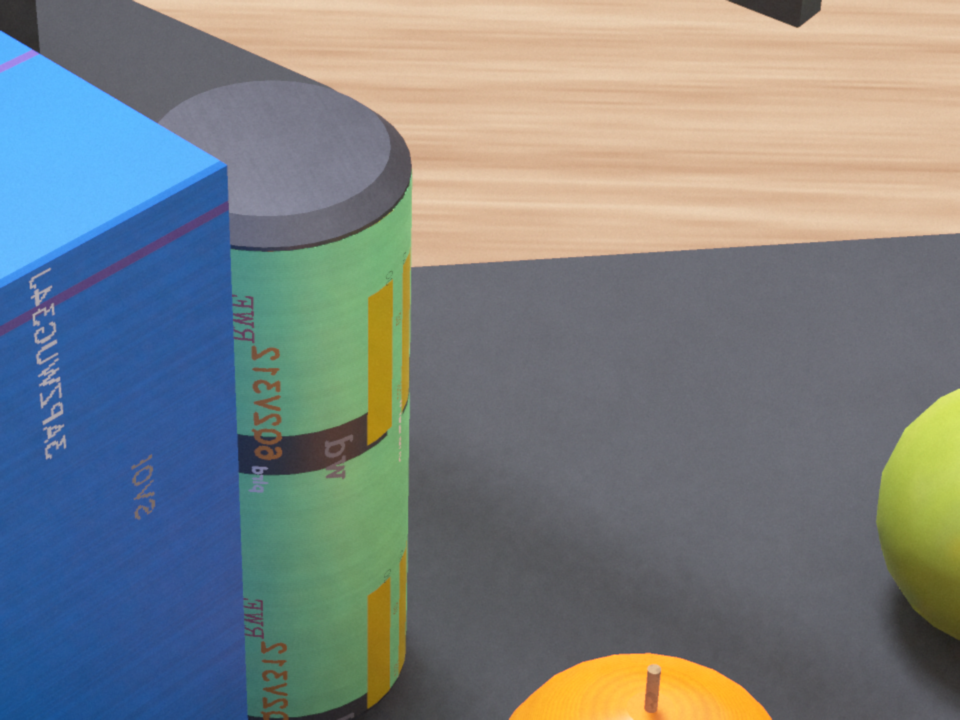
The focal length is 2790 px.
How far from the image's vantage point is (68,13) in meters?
0.788

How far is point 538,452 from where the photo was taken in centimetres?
65.9

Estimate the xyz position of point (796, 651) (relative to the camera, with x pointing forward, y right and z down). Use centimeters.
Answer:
(60.8, 6.9, 6.4)

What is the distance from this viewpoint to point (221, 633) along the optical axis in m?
0.486

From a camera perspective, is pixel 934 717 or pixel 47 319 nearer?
pixel 47 319

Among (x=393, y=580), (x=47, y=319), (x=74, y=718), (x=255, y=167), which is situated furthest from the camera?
(x=393, y=580)

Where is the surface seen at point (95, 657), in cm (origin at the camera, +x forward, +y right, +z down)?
(46.1, -6.4, 4.9)

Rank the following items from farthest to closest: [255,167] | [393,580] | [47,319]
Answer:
1. [393,580]
2. [255,167]
3. [47,319]

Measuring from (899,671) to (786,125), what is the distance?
0.704 feet

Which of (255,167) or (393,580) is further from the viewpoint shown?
(393,580)

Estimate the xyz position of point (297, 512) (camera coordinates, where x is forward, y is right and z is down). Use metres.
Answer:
(0.540, -0.035, 0.030)

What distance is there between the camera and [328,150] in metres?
0.518

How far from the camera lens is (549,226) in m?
0.732

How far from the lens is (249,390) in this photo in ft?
1.709

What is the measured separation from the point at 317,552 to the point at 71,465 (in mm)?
121

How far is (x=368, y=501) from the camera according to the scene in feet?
1.799

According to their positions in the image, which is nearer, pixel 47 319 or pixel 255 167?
pixel 47 319

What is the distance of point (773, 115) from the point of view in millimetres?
777

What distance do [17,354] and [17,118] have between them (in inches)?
1.74

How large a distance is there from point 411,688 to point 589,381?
11.4 centimetres

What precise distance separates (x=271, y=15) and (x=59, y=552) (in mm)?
392

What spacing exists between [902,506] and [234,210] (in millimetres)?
170

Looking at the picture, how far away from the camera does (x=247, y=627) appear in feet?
1.835
